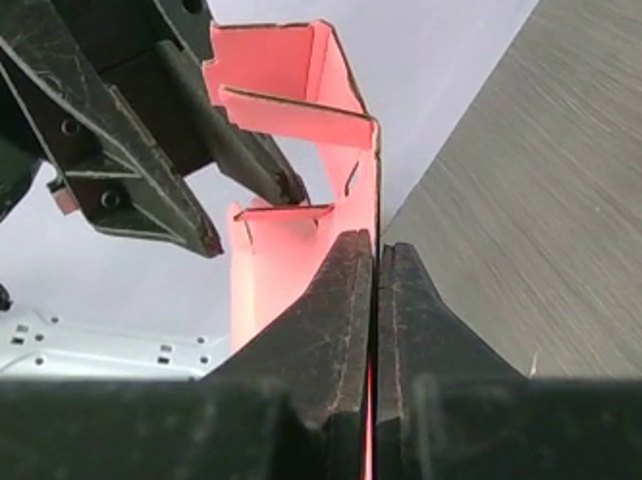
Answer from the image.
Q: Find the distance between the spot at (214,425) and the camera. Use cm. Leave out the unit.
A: 3.5
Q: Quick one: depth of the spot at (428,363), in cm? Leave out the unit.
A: 8.4
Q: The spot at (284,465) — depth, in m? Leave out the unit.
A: 0.045
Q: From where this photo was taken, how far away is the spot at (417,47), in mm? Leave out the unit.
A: 804
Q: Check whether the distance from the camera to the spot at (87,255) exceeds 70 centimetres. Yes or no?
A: Yes
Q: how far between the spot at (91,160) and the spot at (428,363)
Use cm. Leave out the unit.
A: 21.2
